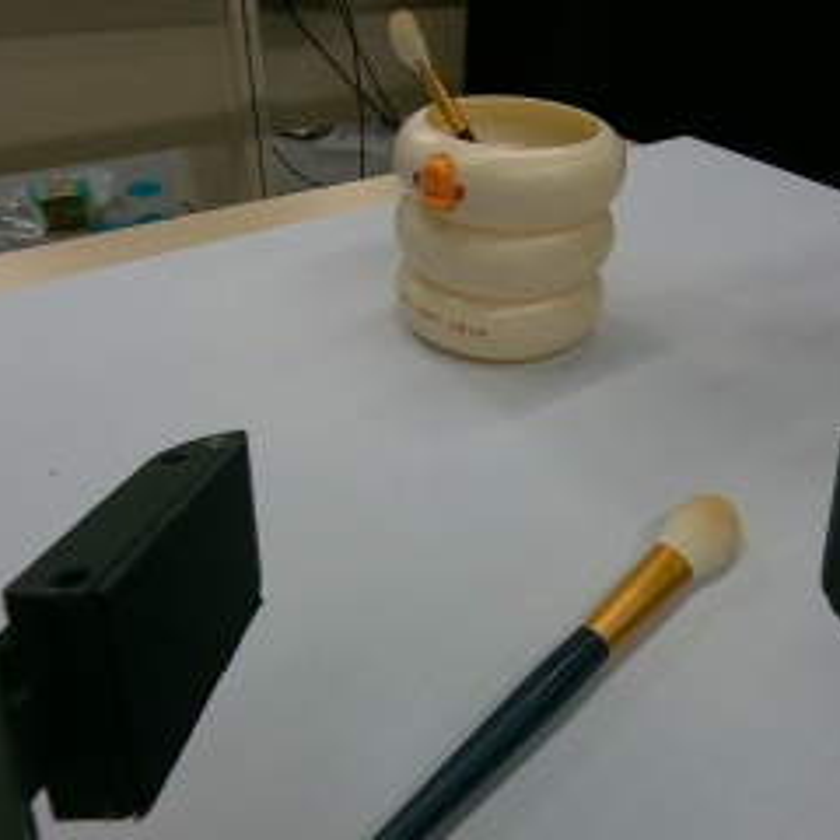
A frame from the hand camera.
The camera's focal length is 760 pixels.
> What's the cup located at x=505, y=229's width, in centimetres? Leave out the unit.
9.8
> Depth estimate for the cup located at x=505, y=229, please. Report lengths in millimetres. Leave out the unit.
310
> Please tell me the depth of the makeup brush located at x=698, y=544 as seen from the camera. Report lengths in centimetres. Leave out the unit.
25.0
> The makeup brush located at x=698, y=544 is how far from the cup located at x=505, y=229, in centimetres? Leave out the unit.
14.7
